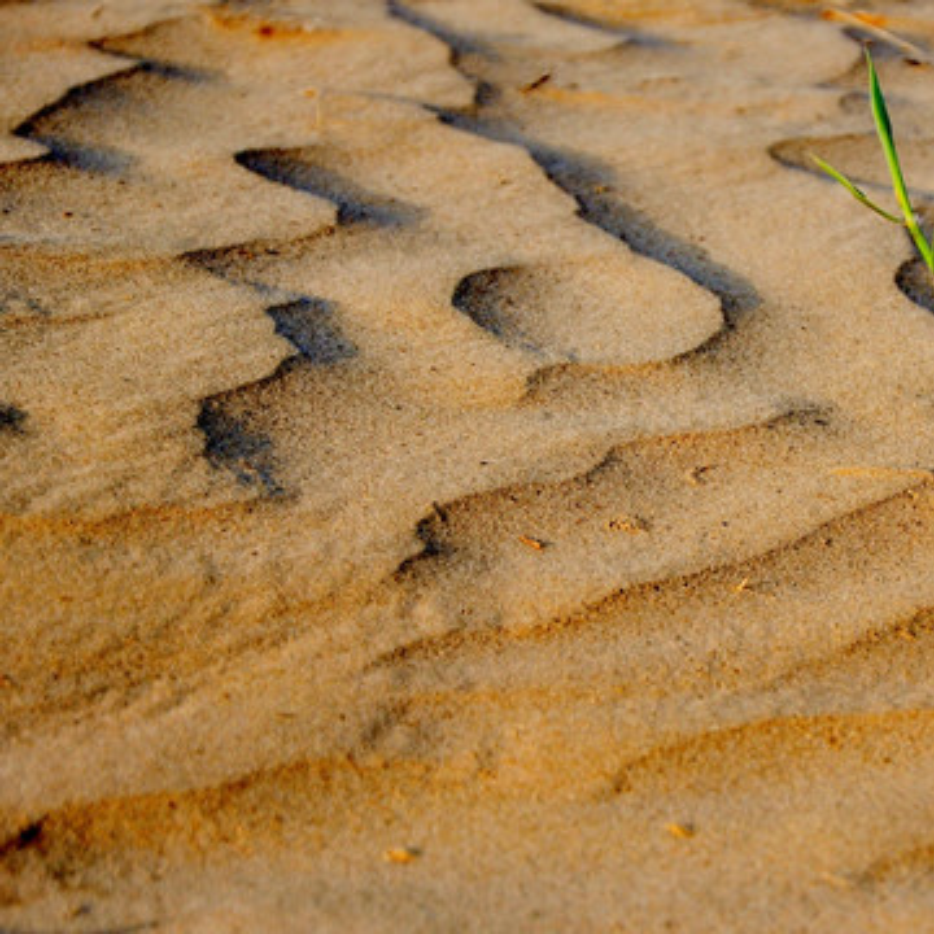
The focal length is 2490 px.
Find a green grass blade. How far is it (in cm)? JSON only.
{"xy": [888, 138], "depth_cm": 91.9}
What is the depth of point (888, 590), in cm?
92.8
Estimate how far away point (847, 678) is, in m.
0.887
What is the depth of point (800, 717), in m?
0.869
